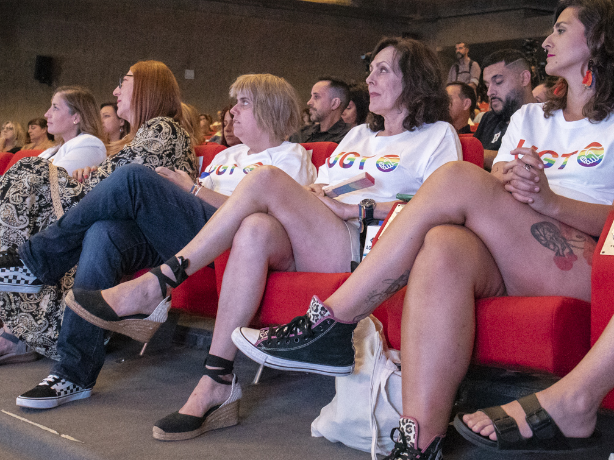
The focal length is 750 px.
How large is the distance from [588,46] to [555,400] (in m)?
0.97

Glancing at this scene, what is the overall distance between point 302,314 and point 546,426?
0.68m

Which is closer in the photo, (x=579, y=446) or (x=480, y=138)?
(x=579, y=446)

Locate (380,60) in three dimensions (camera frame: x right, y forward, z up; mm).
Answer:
(228, 2329, 526)

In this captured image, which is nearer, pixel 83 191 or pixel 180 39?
pixel 83 191

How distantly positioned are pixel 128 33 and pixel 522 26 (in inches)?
215

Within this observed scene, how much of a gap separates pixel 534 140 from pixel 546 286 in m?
0.51

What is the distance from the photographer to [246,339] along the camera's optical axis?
5.20 feet

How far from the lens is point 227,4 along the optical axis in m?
10.7

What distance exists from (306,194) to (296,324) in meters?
0.52

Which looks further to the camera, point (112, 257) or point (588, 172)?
point (112, 257)

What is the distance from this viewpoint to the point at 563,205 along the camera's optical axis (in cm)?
160

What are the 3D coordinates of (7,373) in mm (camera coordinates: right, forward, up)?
(-937, 2413, -449)

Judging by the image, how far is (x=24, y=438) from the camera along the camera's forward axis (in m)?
1.83

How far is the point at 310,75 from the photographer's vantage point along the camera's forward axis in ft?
36.5

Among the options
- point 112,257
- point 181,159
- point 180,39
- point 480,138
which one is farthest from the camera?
point 180,39

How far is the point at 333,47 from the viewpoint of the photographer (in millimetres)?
11104

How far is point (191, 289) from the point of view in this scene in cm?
244

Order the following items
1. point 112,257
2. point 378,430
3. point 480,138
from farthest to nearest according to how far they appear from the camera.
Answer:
point 480,138 > point 112,257 > point 378,430

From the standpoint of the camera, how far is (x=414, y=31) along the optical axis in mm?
11319

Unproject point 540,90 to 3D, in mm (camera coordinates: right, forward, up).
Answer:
(651, 2071, 389)

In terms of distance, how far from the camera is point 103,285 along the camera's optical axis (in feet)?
7.04

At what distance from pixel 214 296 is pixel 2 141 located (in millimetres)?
4729
